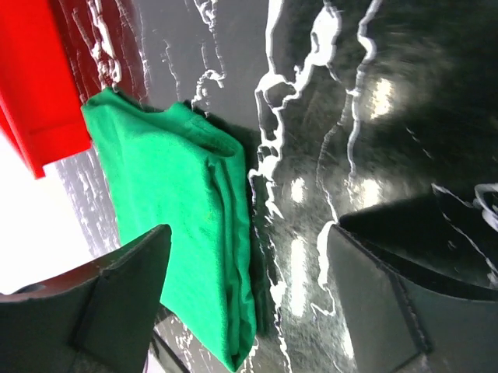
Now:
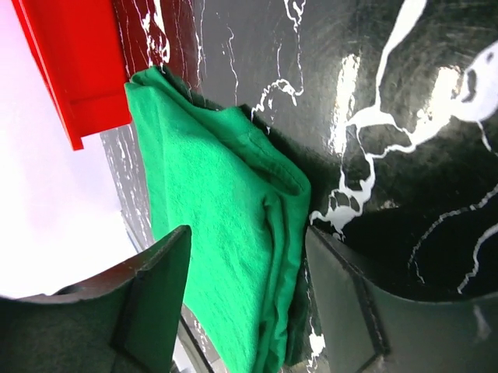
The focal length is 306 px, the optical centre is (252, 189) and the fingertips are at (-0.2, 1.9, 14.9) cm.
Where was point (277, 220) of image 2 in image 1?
[221, 178]
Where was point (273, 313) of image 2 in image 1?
[236, 275]
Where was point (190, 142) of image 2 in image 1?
[144, 138]
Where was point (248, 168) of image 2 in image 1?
[193, 144]
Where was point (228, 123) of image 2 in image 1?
[174, 116]
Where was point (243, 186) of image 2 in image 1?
[192, 159]
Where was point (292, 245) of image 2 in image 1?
[238, 202]
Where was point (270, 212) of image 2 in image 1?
[214, 172]
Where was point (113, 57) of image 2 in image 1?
[67, 87]
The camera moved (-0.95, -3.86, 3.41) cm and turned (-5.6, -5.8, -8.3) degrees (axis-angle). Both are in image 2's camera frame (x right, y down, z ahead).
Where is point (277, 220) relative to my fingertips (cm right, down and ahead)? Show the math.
Match in image 1: (221, 178)
Lens distortion: small
Without the rotation = (221, 178) rotated by (5.6, 5.8, 8.3) degrees = (256, 146)
Disparity in y = 146 - 220 = -74 px
Pixels from centre = 146 - 189 = -43 px
Depth = (focal length * move down - pixels from centre * move ahead) / disparity = (306 * (-3.86) - (-43) * 3.41) / (-74) = (-1181.16 - (-146.63)) / (-74) = -1034.53 / (-74) = 14.0 cm
Right of the camera = (x - centre x) * depth / focal length = (277 - 252) * 14.0 / 306 = 1.1 cm
Down from the camera = (y - centre y) * depth / focal length = (220 - 189) * 14.0 / 306 = 1.4 cm
From the fingertips = (right, down, depth) - fingertips = (1.1, 1.4, 14.0) - (-0.2, 1.9, 14.9) = (1.3, -0.5, -0.9) cm
Is that point where the fingertips would close? maybe
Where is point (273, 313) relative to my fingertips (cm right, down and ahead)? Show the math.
Match in image 1: (236, 275)
Lens distortion: small
Without the rotation = (236, 275) rotated by (5.6, 5.8, 8.3) degrees = (257, 243)
Disparity in y = 243 - 313 = -70 px
Pixels from centre = 243 - 189 = 54 px
Depth = (focal length * move down - pixels from centre * move ahead) / disparity = (306 * (-3.86) - 54 * 3.41) / (-70) = (-1181.16 - 184.14) / (-70) = -1365.3 / (-70) = 19.5 cm
Right of the camera = (x - centre x) * depth / focal length = (273 - 252) * 19.5 / 306 = 1.3 cm
Down from the camera = (y - centre y) * depth / focal length = (313 - 189) * 19.5 / 306 = 7.9 cm
From the fingertips = (right, down, depth) - fingertips = (1.3, 7.9, 19.5) - (-0.2, 1.9, 14.9) = (1.5, 6.0, 4.6) cm
Is that point where the fingertips would close? no
